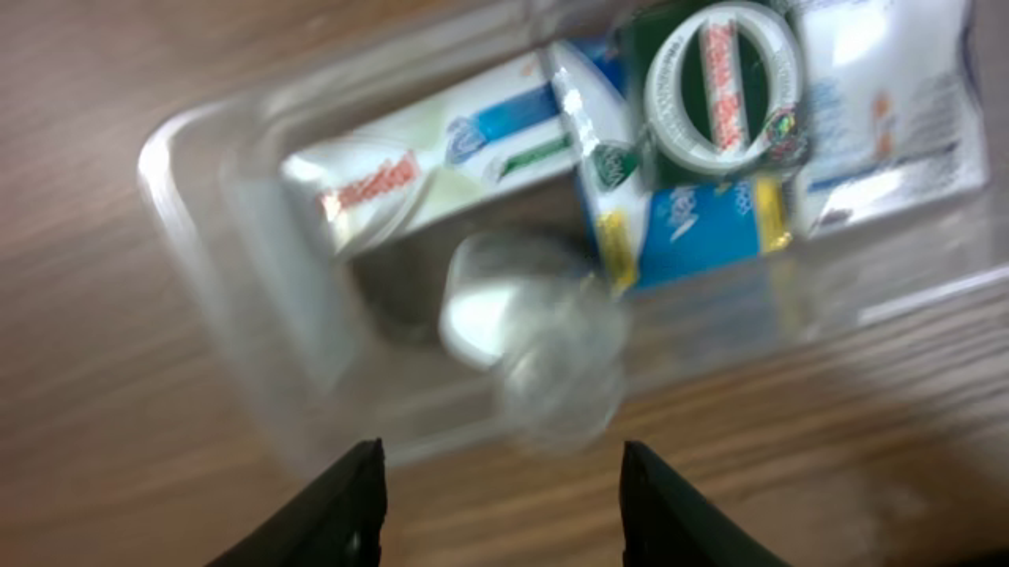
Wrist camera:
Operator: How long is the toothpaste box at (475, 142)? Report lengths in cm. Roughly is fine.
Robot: 11
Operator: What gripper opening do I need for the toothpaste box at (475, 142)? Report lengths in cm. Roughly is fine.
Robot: 5
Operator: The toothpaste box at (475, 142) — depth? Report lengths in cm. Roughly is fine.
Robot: 22
